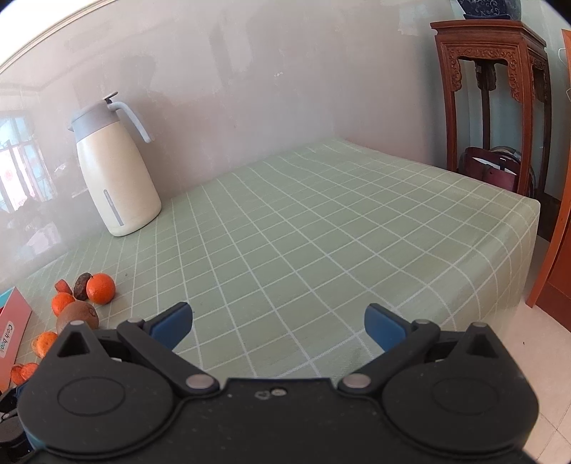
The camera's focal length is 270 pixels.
1. camera distance: the point at column 446, row 316 less than the point at column 296, row 225?
yes
2. Out of the point at column 95, row 147 and the point at column 145, row 350, which is closer in? Reply in plain English.
I'd say the point at column 145, row 350.
3. What is the direct line distance between the point at column 306, row 64 and the point at column 145, row 350 in m? Round it. Reply in plain English.
Approximately 0.68 metres.
4. Estimate depth: the point at column 306, row 64. In m, please. Round it. Reply in plain English.
Around 0.54 metres.
5. From this vantage point, how far off is the point at column 309, row 292 in m? Round it. Reply in plain English.
Maybe 0.22 metres.
6. Checking: how far is the point at column 120, row 107 from my camera right now in m? Round it. Reply in plain English.
Estimated at 0.36 metres.
7. If you measured straight from the point at column 296, row 225 to the point at column 120, row 107 with a ruler, what would you get in m? Round it. Reply in plain English.
I'd say 0.38 metres.
